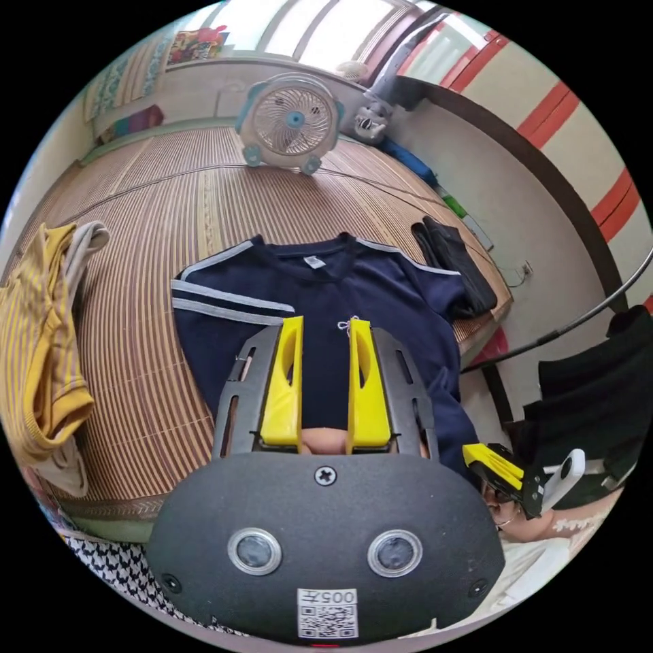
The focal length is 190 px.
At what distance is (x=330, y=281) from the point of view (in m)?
0.357

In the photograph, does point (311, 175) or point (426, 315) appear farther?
point (311, 175)

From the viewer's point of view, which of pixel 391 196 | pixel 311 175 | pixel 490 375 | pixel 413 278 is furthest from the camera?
pixel 490 375

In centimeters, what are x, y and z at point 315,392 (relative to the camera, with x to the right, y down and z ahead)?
(-2.1, 9.3, 27.8)

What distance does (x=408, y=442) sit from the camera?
6.1 centimetres

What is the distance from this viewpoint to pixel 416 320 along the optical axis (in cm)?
41.4

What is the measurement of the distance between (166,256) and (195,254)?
5.7 cm

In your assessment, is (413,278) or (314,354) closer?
(314,354)

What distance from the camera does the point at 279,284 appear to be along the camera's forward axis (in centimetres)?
31.1

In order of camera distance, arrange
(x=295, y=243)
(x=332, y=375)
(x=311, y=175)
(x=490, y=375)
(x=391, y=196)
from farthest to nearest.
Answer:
(x=490, y=375), (x=391, y=196), (x=311, y=175), (x=295, y=243), (x=332, y=375)

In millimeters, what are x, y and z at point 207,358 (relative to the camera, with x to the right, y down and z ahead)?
(-162, 38, 223)

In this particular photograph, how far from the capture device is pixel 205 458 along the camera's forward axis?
0.185 metres

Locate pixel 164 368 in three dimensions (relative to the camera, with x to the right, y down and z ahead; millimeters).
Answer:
(-225, 52, 200)

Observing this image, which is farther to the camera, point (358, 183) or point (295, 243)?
point (358, 183)

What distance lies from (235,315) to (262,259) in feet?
0.381

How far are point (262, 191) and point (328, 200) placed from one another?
0.192 metres

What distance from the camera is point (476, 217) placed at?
104.8cm

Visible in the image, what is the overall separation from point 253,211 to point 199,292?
253mm

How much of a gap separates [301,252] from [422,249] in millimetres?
414

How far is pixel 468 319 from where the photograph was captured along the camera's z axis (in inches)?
19.06

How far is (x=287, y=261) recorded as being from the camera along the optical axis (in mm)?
339

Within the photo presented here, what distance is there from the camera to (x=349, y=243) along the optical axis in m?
0.397

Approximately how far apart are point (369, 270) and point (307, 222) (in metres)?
0.185
